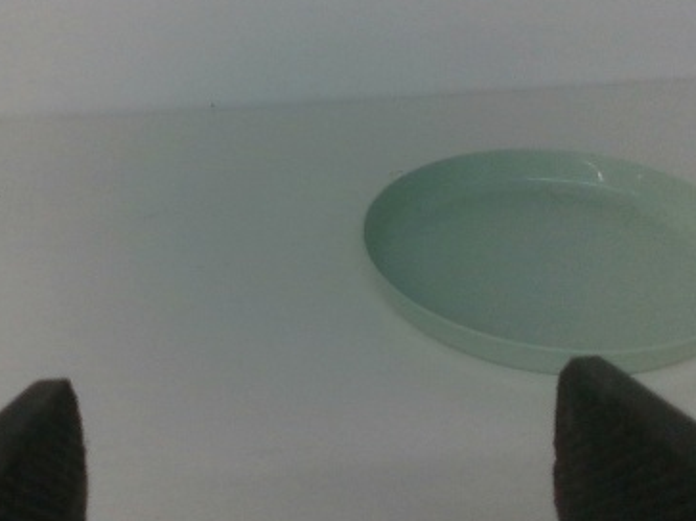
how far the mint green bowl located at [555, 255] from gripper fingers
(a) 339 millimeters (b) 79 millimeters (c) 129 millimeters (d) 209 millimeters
a
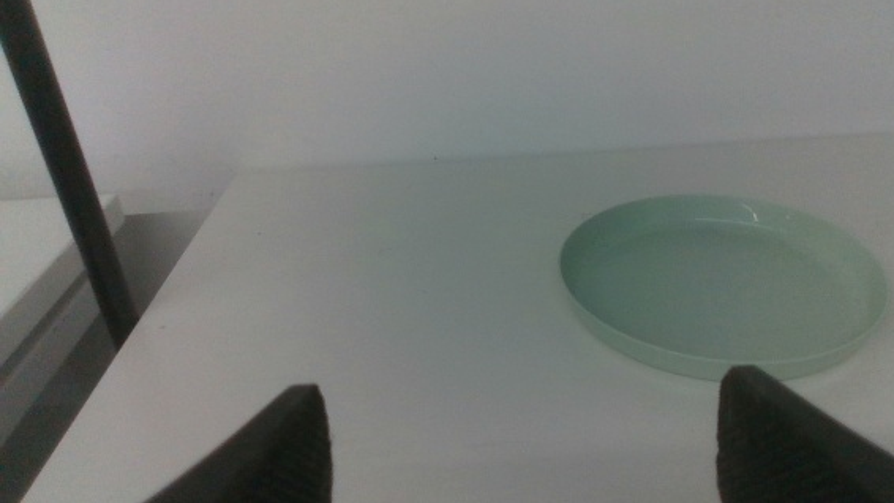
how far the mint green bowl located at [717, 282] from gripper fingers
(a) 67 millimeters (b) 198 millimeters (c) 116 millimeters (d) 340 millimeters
d
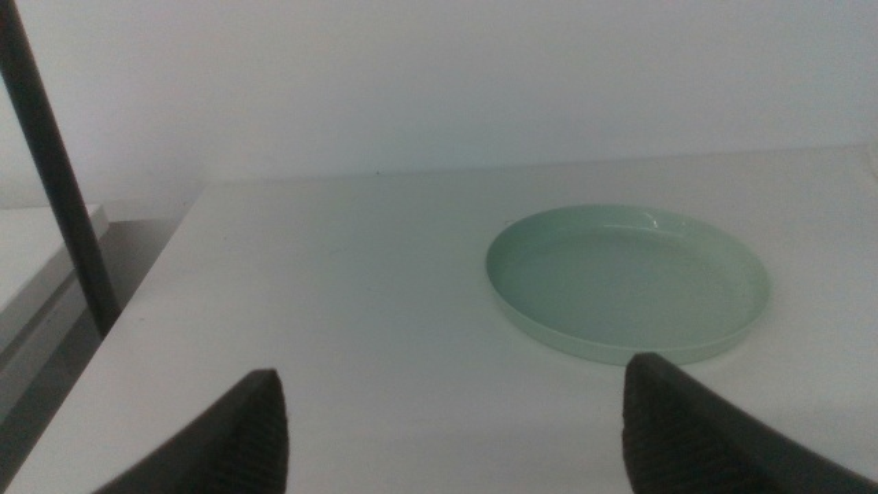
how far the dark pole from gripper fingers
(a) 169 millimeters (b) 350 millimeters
b
